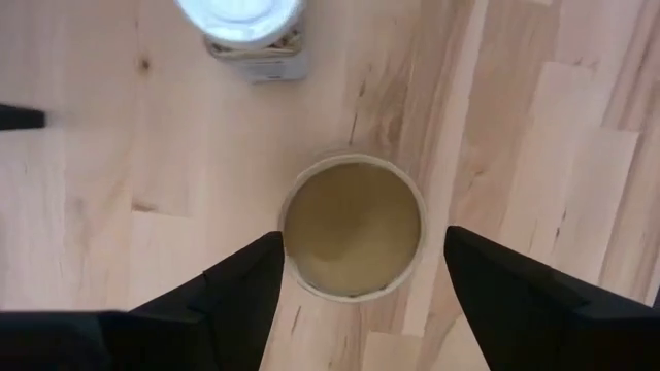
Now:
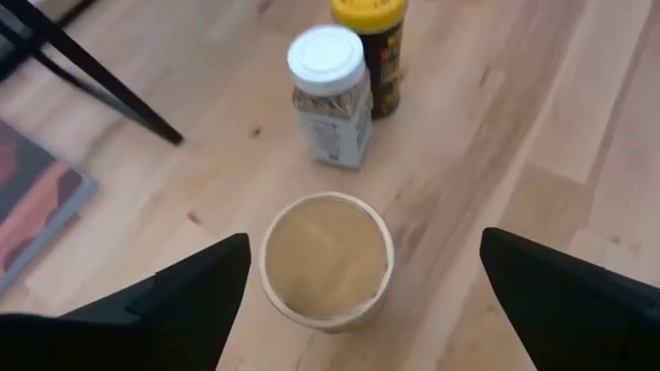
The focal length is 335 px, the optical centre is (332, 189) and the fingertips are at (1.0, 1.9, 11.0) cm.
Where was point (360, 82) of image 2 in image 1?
[299, 18]
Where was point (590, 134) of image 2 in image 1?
out of view
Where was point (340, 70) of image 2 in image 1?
[274, 15]
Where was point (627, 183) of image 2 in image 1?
out of view
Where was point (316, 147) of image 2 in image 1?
[250, 76]
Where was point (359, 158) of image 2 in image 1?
[305, 66]
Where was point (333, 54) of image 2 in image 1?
out of view
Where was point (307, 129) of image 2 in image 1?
[238, 68]
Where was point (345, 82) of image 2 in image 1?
[286, 28]
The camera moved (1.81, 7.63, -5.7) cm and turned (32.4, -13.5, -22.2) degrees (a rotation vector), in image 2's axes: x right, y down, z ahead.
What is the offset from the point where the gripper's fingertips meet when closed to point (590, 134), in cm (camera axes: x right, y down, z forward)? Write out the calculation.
Same point in image 1: out of view, so can't triangulate
Depth ≈ 27.0 cm
Right of the camera ≈ 21.1 cm
Down from the camera ≈ -4.5 cm
Offset = (right, down, depth) - fingertips = (21.1, -4.5, 27.0) - (1.0, 1.9, 11.0) = (20.1, -6.4, 16.0) cm
If I closed now, would that point be between the fingertips? no
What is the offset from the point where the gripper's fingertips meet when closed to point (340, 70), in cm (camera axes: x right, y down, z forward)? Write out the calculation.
Same point in image 1: (274, 15)
Lens distortion: small
Without the rotation = (274, 15) rotated by (-32.4, 13.5, 22.2) degrees = (383, 221)
Shift in y = 221 - 70 = 151 px
Pixels from centre = 221 - 189 = 32 px
Depth = (focal length * move down - pixels from centre * move ahead) / shift = (335 * 7.63 - 32 * (-5.7)) / 151 = (2556.05 - (-182.4)) / 151 = 2738.45 / 151 = 18.1 cm
Right of the camera = (x - centre x) * depth / focal length = (340 - 332) * 18.1 / 335 = 0.4 cm
Down from the camera = (y - centre y) * depth / focal length = (70 - 189) * 18.1 / 335 = -6.4 cm
Offset = (right, down, depth) - fingertips = (0.4, -6.4, 18.1) - (1.0, 1.9, 11.0) = (-0.6, -8.3, 7.1) cm
If I closed now, would that point be between the fingertips? no
